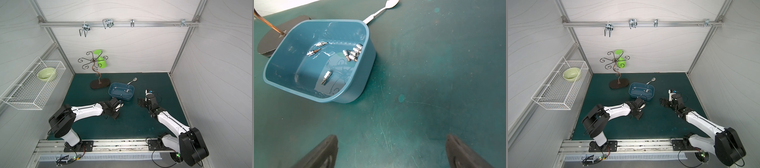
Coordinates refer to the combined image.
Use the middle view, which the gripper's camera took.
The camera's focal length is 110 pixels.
**What's the shallow blue plastic storage box near column 364, row 70's width?
A) 7 in B) 13 in**
A

**From where this photo was taken, how far away is the metal spoon near column 387, row 5?
A) 13 in B) 2 in C) 3 in D) 7 in**
A

**From the camera, how far is the shallow blue plastic storage box near column 364, row 70?
A) 9 in B) 31 in C) 17 in D) 58 in**
A

